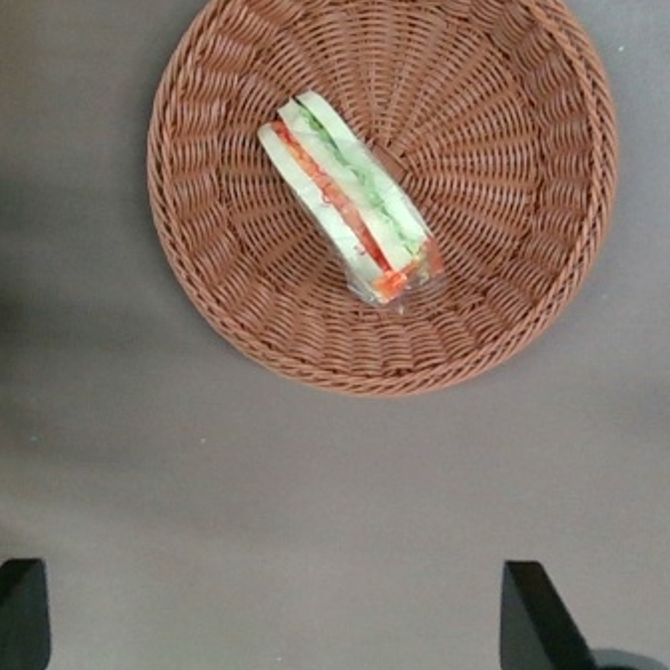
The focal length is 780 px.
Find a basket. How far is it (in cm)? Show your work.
Pixel: (533, 78)
Endpoints: (146, 158), (617, 158)
Apparent size = 617 - 146 = 471 px
Real size: about 29.4 cm
Distance from the camera = focal length * real size / apparent size = 780 * 29.4 / 471 = 48.7 cm
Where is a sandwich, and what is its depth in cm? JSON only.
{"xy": [349, 202], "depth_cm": 44.8}
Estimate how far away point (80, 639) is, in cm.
66.6
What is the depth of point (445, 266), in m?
0.54
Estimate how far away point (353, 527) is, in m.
0.62
